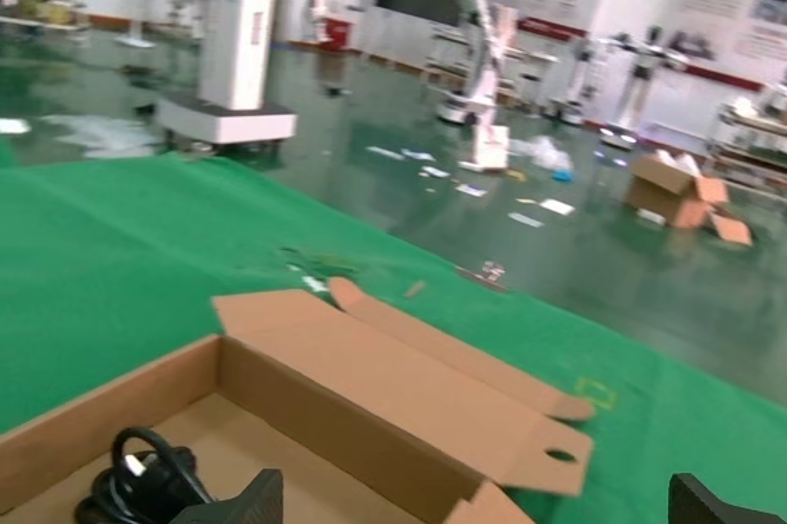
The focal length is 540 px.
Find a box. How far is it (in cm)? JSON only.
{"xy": [393, 447], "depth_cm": 36.6}
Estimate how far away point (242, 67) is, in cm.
266.7
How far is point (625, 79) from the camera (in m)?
5.41
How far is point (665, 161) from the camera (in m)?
3.70
